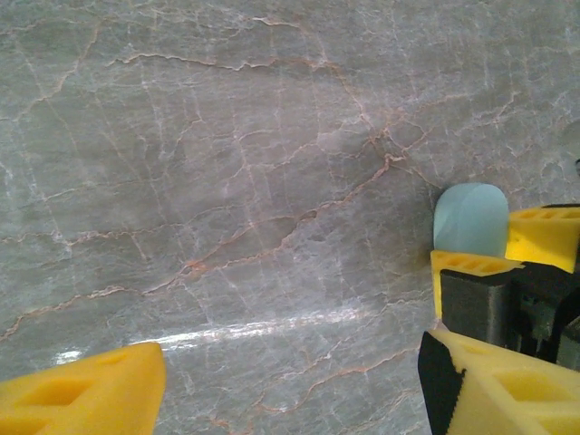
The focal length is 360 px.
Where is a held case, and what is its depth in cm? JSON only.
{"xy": [469, 220], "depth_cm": 21.2}
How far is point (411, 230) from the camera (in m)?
0.222
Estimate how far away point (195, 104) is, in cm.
16.7
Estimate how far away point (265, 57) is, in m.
0.176
